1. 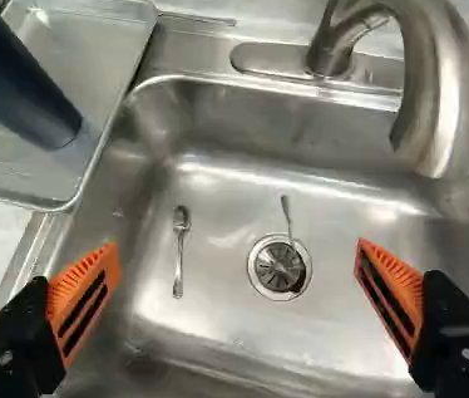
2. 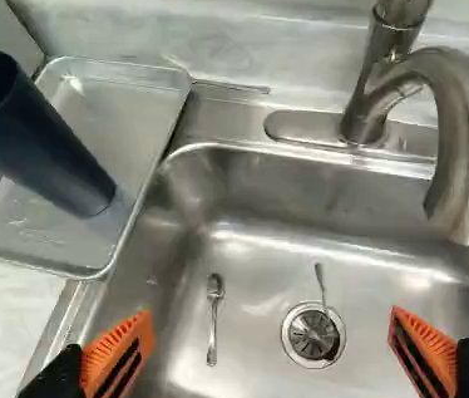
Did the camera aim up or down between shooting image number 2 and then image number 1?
Down.
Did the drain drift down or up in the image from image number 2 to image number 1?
Up.
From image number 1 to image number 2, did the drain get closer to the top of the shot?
No.
